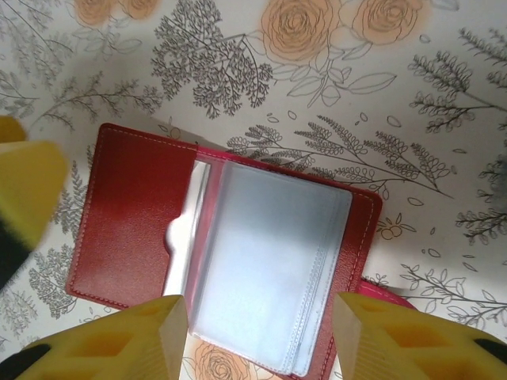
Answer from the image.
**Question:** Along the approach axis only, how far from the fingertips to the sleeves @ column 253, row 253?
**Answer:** Looks like 0.066 m.

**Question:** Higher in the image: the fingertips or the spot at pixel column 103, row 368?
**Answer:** In the image, the fingertips appear higher than the spot at pixel column 103, row 368.

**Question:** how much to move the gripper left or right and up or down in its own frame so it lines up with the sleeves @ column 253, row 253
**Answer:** Move 0.002 m left and 0.029 m down.

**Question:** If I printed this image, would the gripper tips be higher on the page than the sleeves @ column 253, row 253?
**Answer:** No.

